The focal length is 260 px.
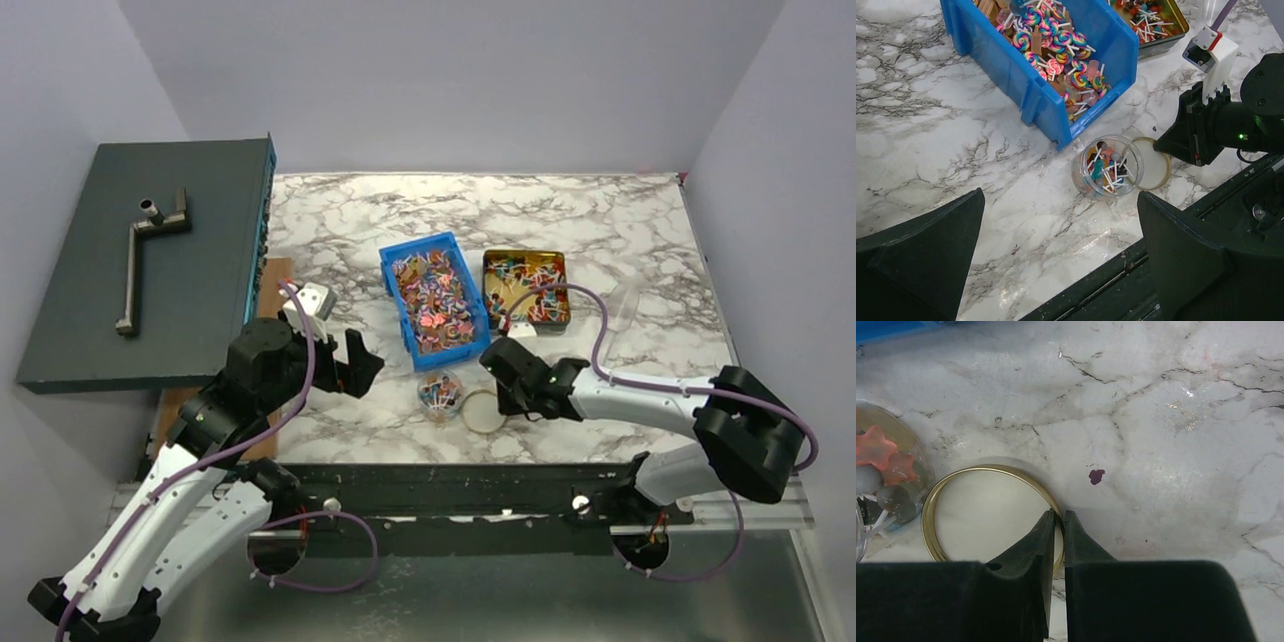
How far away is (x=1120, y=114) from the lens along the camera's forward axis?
42.7 cm

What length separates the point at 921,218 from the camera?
0.099m

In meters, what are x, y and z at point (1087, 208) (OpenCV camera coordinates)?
(0.022, 0.064, 0.374)

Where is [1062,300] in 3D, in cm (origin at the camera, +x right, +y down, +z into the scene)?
(-1.3, 17.8, 33.8)

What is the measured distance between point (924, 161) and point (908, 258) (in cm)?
28.1

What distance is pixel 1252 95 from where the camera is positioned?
0.742ft

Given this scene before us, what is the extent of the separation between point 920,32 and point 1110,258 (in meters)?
0.411

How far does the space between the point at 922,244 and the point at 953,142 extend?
0.279m

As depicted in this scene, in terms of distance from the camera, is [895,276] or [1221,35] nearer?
[895,276]

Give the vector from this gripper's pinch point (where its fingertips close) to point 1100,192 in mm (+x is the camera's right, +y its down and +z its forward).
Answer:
(43, 19, 191)

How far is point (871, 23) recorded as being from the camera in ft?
1.128

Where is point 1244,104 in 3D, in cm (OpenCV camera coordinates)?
(15.3, -5.3, 23.0)

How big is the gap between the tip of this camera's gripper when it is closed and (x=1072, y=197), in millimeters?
224

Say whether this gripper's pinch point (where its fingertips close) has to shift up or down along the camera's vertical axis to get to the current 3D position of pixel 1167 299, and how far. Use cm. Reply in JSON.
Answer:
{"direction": "down", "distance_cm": 3.6}

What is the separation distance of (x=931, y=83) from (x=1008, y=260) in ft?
0.838

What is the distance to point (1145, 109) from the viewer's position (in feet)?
1.456

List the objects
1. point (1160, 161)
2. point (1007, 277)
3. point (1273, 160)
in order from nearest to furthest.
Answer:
point (1007, 277) → point (1160, 161) → point (1273, 160)

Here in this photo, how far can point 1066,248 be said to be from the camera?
353 millimetres

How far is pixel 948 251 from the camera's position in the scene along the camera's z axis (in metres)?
0.106

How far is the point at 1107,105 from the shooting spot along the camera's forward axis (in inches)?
14.62

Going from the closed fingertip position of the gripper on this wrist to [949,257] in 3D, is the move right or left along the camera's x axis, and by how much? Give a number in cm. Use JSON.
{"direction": "left", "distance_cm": 4.4}

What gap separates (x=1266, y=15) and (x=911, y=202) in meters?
0.818

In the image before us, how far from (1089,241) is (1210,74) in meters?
0.258

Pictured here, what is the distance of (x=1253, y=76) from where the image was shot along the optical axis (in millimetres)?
228

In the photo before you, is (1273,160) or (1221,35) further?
(1273,160)

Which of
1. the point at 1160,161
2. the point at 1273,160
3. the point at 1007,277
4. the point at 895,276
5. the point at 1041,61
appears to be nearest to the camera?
the point at 895,276

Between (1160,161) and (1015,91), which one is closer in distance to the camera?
(1015,91)
